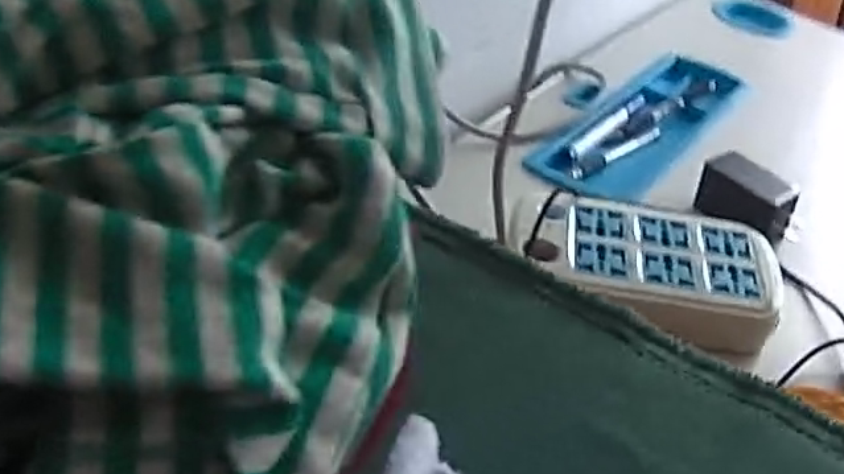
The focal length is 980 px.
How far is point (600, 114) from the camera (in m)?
0.79
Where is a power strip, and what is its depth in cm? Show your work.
Pixel: (707, 280)
Opposite edges: (555, 203), (778, 315)
Size in pixels = √((778 − 555)² + (315 − 203)²) = 250 px
Actual size ≈ 15.6 cm
Distance from the camera = focal length × actual size ÷ size in pixels = 980 × 15.6 ÷ 250 = 61.2 cm
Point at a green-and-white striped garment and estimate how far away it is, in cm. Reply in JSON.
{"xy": [68, 209], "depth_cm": 26.7}
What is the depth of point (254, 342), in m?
0.27
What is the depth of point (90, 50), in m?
0.32
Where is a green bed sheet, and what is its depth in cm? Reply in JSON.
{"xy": [596, 435], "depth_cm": 33.5}
